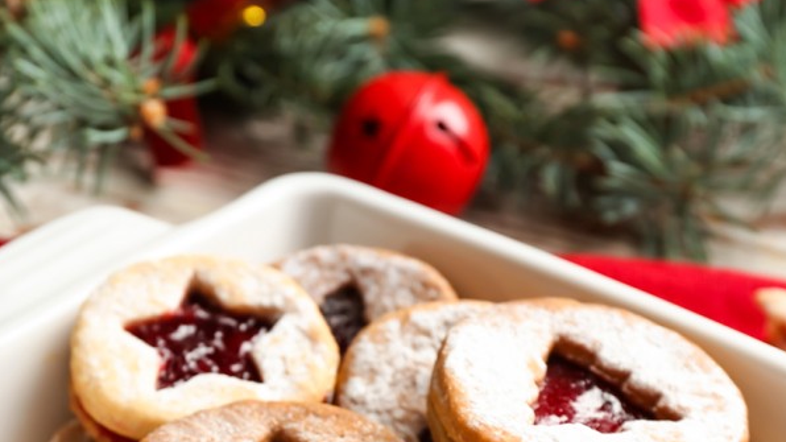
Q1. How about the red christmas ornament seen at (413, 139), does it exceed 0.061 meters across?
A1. No.

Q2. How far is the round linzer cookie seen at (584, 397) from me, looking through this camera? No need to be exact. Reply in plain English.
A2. Around 0.48 meters.

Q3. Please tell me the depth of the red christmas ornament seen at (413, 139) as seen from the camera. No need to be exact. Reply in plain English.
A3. It's roughly 0.58 meters from the lens.

